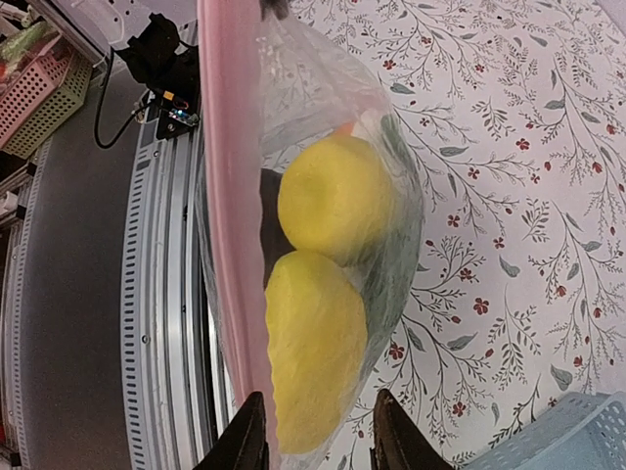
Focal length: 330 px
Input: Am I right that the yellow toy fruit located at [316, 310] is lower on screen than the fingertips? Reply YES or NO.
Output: NO.
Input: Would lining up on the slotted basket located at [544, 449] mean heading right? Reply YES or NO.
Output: YES.
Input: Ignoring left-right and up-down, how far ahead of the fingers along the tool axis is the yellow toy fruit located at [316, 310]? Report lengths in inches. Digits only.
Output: 2.2
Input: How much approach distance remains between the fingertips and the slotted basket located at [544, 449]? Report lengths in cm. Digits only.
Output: 2.7
